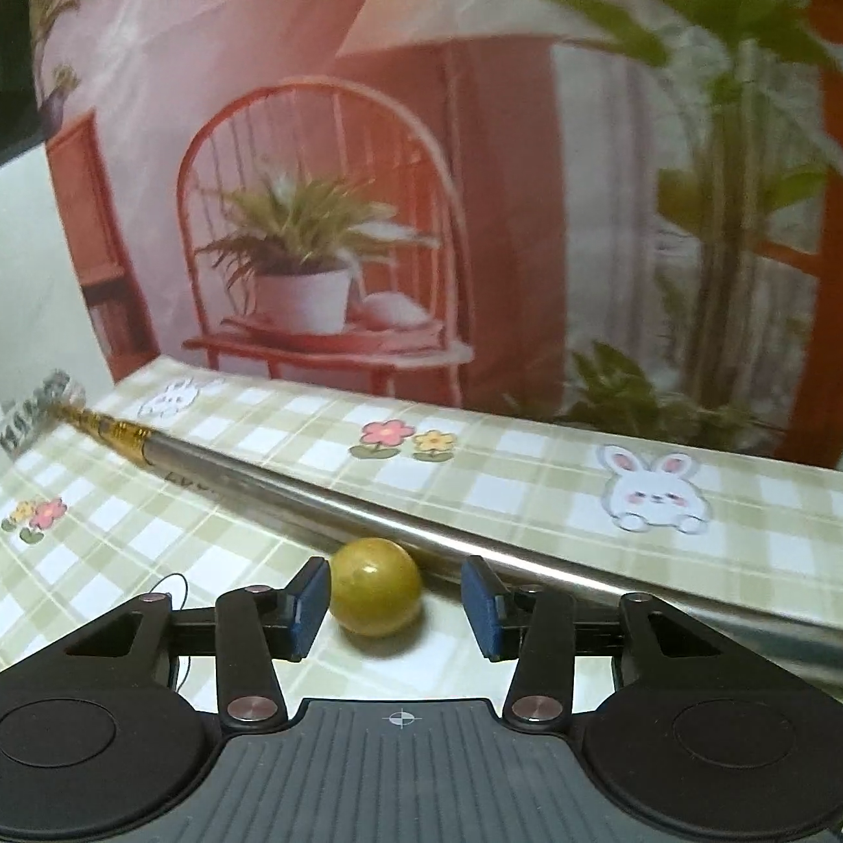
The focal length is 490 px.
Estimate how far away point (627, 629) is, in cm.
7.6
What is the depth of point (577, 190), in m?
0.413
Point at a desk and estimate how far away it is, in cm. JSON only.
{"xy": [548, 493], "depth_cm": 30.2}
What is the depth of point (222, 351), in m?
0.730
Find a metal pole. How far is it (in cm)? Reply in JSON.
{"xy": [301, 503], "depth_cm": 28.9}
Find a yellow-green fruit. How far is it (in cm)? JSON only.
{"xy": [376, 589], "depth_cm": 21.6}
